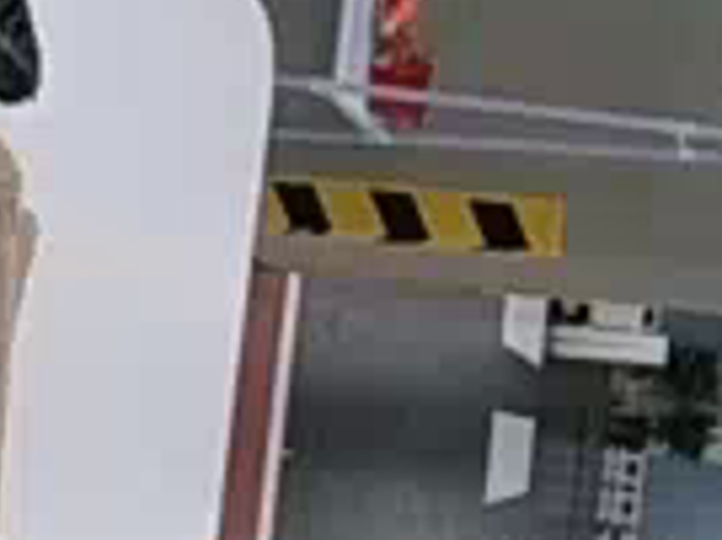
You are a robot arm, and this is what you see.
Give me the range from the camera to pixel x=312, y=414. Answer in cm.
350.7 centimeters.
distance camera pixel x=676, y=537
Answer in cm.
1366.8 centimeters.
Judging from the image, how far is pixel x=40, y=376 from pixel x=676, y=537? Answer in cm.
1417.7 centimeters.
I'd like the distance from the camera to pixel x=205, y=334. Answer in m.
0.596 meters.
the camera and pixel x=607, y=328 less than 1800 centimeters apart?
Yep.
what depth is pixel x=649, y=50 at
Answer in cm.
210.5 centimeters.
